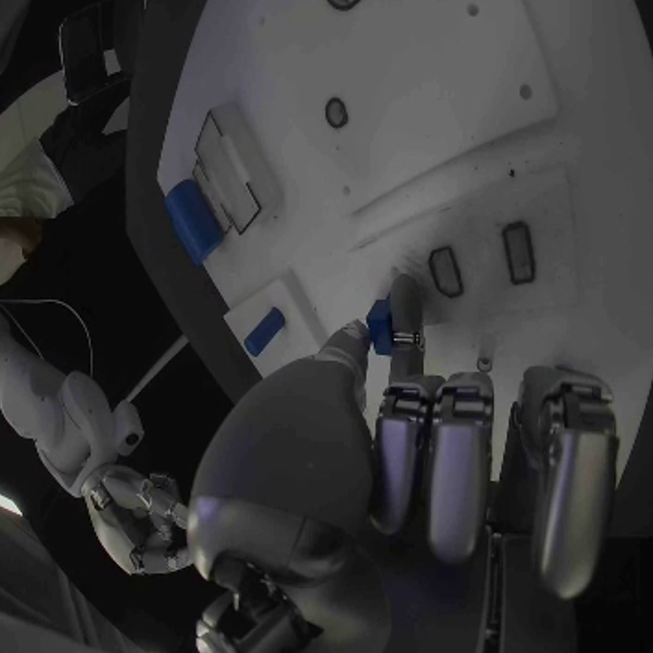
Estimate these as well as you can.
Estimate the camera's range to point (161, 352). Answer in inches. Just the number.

43.3

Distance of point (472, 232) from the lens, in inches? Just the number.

3.8

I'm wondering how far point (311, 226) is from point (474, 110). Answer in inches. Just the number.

4.5

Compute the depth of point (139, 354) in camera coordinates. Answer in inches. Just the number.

40.4

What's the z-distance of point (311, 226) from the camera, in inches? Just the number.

6.5

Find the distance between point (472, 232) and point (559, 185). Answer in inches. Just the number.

1.6

